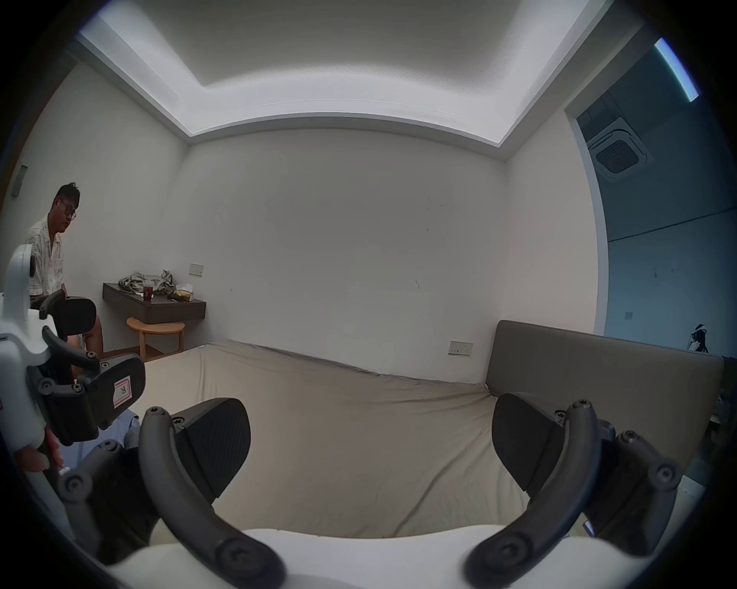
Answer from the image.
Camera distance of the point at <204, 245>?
The depth is 150 cm.
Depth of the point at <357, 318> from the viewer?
I'd estimate 147 cm.
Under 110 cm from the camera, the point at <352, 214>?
no
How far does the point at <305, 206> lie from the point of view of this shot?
Roughly 149 cm from the viewpoint.
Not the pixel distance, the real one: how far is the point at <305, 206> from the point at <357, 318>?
Around 90 cm, point to point.
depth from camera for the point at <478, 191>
I'd say 146 cm.
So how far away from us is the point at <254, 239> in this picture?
Depth: 149 cm.
